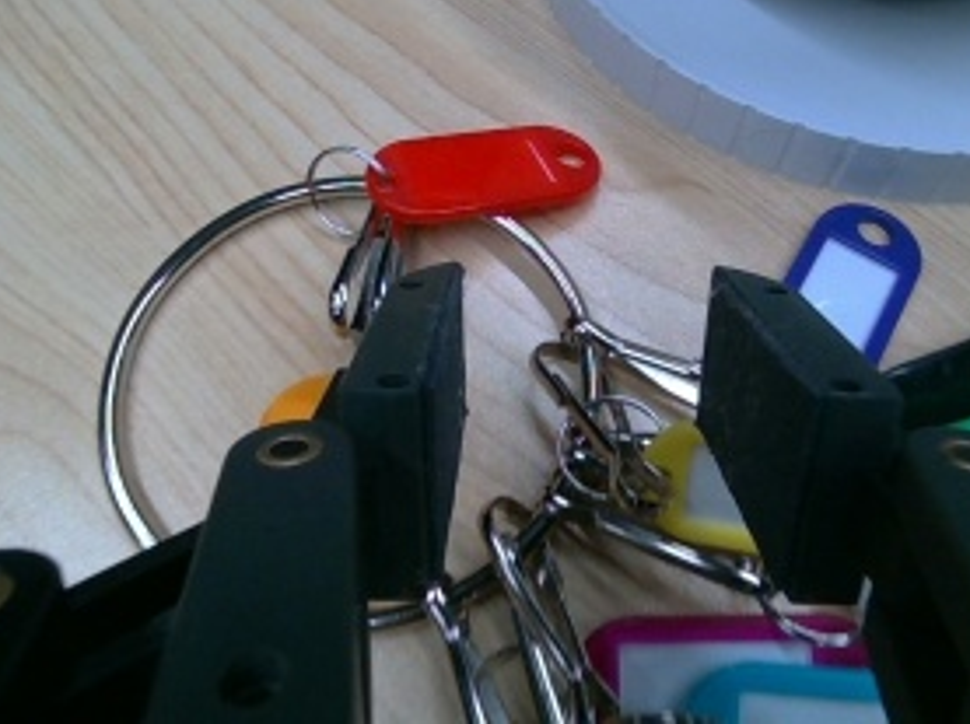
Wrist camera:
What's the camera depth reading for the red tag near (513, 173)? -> 14.9 cm
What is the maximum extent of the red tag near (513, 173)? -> 4.5 cm
